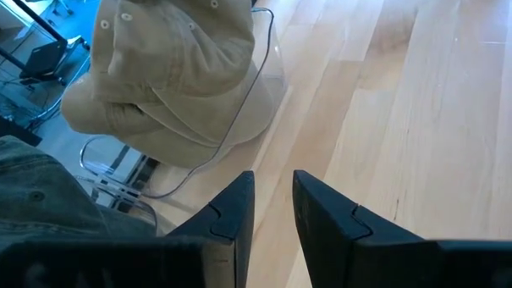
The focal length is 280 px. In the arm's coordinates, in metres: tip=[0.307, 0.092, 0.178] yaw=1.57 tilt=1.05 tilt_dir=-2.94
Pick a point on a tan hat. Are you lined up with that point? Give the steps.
Tan hat: at (159, 96)
Where the gripper would land if lowered vertically: (325, 279)
Error right in the image ≈ -0.123 m
Error up in the image ≈ 0.156 m
Image right, in the arm's axes = (cos(yaw), sin(yaw)) = (cos(1.57), sin(1.57)) = (0.001, 1.000)
Image up, in the arm's axes = (-sin(yaw), cos(yaw)) = (-1.000, 0.001)
Move = error right × image right + error up × image up = -0.123 × (0.001, 1.000) + 0.156 × (-1.000, 0.001) = (-0.156, -0.123) m
Goal = tip + move = (0.307, 0.092) + (-0.156, -0.123) = (0.151, -0.031) m
Length of the move = √((-0.156)² + (-0.123)²) = 0.199 m
Lined up (within 0.02 m)? 0.199 ≥ 0.02, so no
